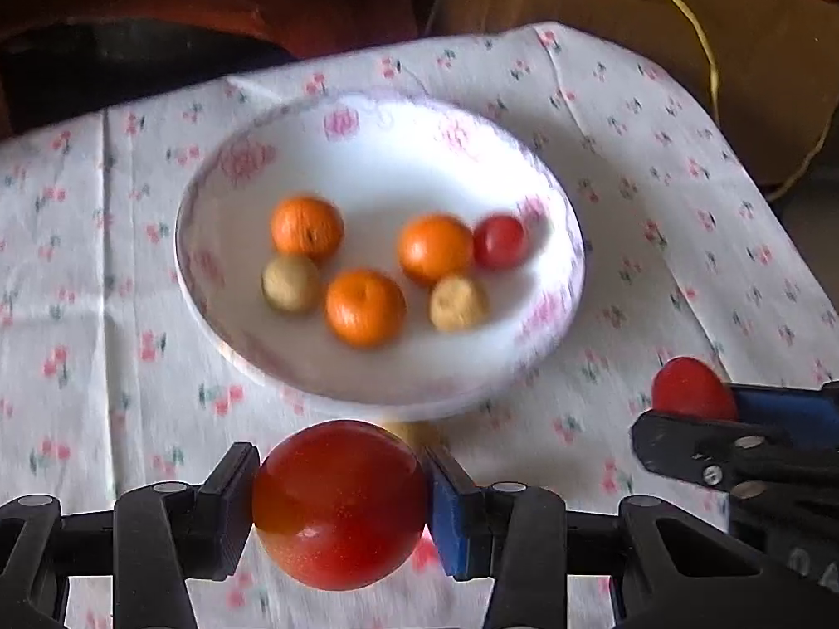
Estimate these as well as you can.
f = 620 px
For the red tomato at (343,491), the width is 3.8 cm.
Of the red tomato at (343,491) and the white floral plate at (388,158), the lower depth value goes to the red tomato.
